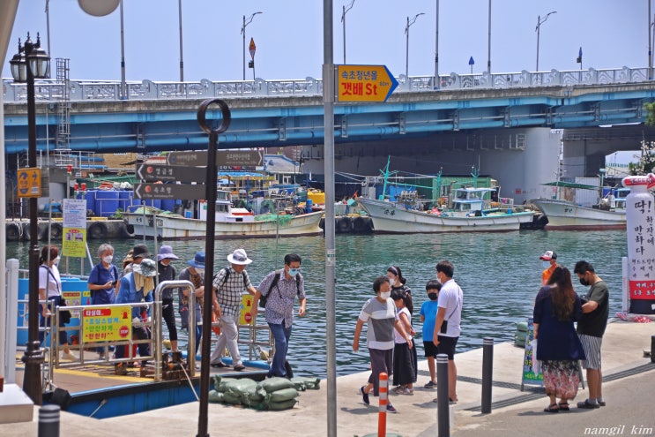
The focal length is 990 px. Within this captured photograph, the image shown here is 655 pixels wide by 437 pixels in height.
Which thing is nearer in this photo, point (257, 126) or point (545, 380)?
point (545, 380)

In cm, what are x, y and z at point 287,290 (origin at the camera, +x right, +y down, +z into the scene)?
(-58, 106, 1445)

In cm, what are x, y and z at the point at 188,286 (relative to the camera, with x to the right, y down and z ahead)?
(-202, 98, 1428)

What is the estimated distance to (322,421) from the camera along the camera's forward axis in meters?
12.4

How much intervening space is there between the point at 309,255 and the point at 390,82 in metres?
43.5

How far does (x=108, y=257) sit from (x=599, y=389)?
7.84 m

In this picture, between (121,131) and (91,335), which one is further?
(121,131)

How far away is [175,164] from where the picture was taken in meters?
10.8

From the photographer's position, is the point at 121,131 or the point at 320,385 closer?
the point at 320,385

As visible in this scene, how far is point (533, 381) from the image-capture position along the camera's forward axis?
14.1 metres

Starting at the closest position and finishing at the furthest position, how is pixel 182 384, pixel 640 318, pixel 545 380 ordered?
pixel 545 380 → pixel 182 384 → pixel 640 318

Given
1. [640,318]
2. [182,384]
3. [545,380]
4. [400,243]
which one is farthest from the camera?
[400,243]

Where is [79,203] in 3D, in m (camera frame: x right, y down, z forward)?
(-4.81, -0.29, 19.14)

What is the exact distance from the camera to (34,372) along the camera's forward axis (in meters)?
12.7

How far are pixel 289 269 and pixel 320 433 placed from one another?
3.17 m

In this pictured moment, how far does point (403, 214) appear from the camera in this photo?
72750 millimetres

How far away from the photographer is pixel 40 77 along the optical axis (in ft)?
48.3

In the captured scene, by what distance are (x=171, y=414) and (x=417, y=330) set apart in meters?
14.4

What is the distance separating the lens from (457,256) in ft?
176

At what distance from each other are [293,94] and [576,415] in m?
57.5

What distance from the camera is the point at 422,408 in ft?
43.4

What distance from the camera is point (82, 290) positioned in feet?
56.3

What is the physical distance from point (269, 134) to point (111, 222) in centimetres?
1359
